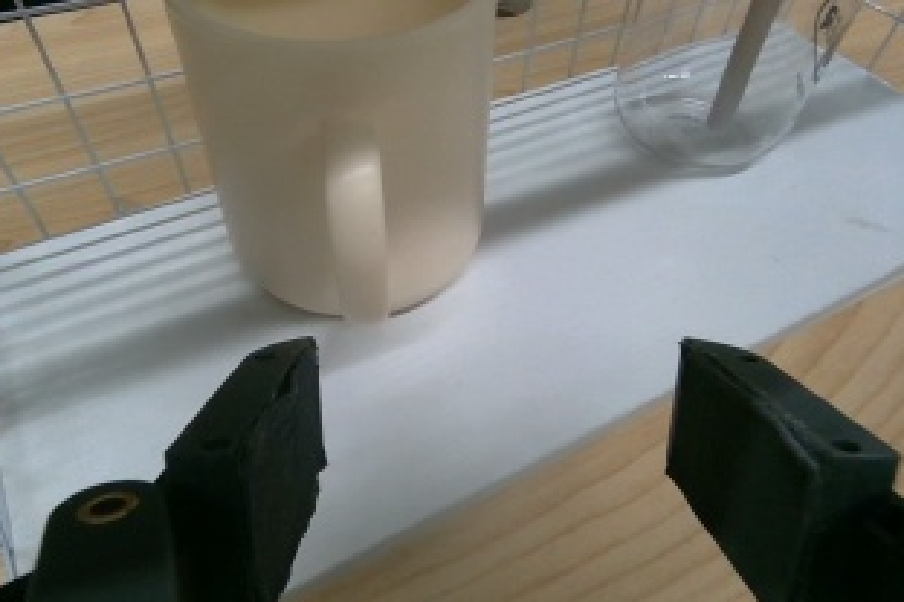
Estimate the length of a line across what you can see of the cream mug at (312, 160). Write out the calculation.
True size ≈ 7.3 cm
Endpoints: (210, 160), (482, 160)
Size in pixels = 482 - 210 = 272 px
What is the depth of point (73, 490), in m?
0.164
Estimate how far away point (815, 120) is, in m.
0.274
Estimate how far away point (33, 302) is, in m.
0.200
